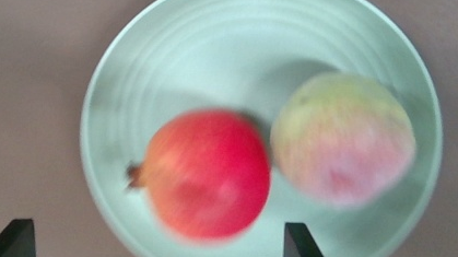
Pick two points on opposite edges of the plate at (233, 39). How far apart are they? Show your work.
Real size ≈ 22.6 cm
Endpoints: (92, 193), (429, 74)
Apparent size = sqrt((429 - 92)^2 + (193 - 74)^2) = 357 px
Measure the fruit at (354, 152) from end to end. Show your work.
Real size ≈ 7.2 cm
Endpoints: (297, 89), (387, 189)
Apparent size = sqrt((387 - 297)^2 + (189 - 89)^2) = 135 px
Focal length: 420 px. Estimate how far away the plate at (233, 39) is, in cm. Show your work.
Distance from the camera = focal length * real size / apparent size = 420 * 22.6 / 357 = 26.6 cm
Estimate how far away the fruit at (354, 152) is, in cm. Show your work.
Distance from the camera = focal length * real size / apparent size = 420 * 7.2 / 135 = 22.4 cm
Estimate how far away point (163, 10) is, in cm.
25.7
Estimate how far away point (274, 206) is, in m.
0.30
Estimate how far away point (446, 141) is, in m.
0.28
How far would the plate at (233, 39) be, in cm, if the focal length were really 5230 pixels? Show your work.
Distance from the camera = focal length * real size / apparent size = 5230 * 22.6 / 357 = 331.1 cm
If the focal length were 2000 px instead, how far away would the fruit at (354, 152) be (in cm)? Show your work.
Distance from the camera = focal length * real size / apparent size = 2000 * 7.2 / 135 = 106.7 cm
